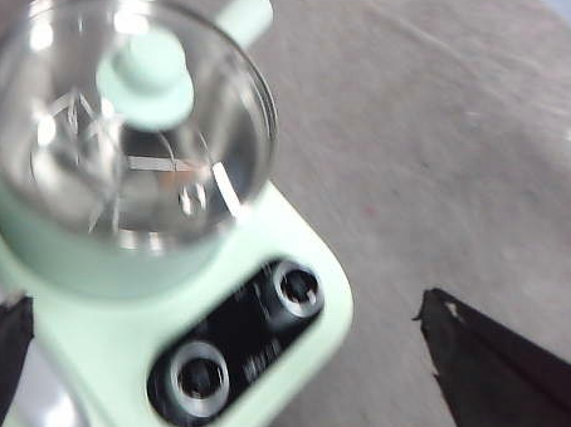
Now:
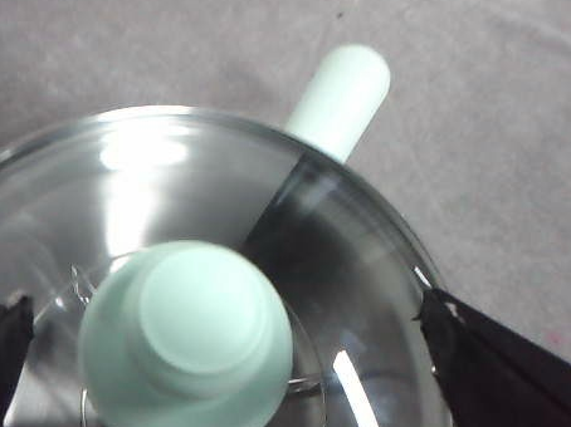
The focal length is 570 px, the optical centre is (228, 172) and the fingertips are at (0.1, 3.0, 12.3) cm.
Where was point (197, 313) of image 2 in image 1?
[155, 57]
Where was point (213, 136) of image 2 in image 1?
[165, 14]
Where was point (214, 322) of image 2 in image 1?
[162, 61]
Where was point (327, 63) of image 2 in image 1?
out of view
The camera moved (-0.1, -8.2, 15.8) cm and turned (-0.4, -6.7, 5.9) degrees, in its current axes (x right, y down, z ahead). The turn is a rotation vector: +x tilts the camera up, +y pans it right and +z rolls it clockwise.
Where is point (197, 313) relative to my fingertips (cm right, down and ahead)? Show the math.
Match in image 1: (155, 57)
Lens distortion: small
With the camera's turn undone = (155, 57) rotated by (0.4, 6.7, -5.9) degrees = (210, 59)
Parallax in y = 59 − 313 = -254 px
Pixels from centre = 59 − 172 = -113 px
Depth = (focal length × move down − pixels from centre × move ahead) ÷ parallax = (570 × (-8.2) − (-113) × 15.8) ÷ (-254) = (-4674 − (-1785.4)) ÷ (-254) = -2888.6 ÷ (-254) = 11.4 cm
Right of the camera = (x − centre x) × depth ÷ focal length = (197 − 228) × 11.4 ÷ 570 = -0.6 cm
Down from the camera = (y − centre y) × depth ÷ focal length = (313 − 172) × 11.4 ÷ 570 = 2.8 cm
Offset = (right, down, depth) − fingertips = (-0.6, 2.8, 11.4) − (0.1, 3.0, 12.3) = (-0.7, -0.2, -0.9) cm
Would the fingertips close on that exact spot? yes
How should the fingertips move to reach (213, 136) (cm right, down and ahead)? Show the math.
Match in image 1: (165, 14)
Lens distortion: small
With the camera's turn undone = (165, 14) rotated by (0.4, 6.7, -5.9) degrees = (216, 15)
Parallax in y = 15 − 136 = -121 px
Pixels from centre = 15 − 172 = -157 px
Depth = (focal length × move down − pixels from centre × move ahead) ÷ parallax = (570 × (-8.2) − (-157) × 15.8) ÷ (-121) = (-4674 − (-2480.6)) ÷ (-121) = -2193.4 ÷ (-121) = 18.1 cm
Right of the camera = (x − centre x) × depth ÷ focal length = (213 − 228) × 18.1 ÷ 570 = -0.5 cm
Down from the camera = (y − centre y) × depth ÷ focal length = (136 − 172) × 18.1 ÷ 570 = -1.1 cm
Offset = (right, down, depth) − fingertips = (-0.5, -1.1, 18.1) − (0.1, 3.0, 12.3) = (-0.6, -4.1, 5.8) cm
Would the fingertips close on that exact spot? no
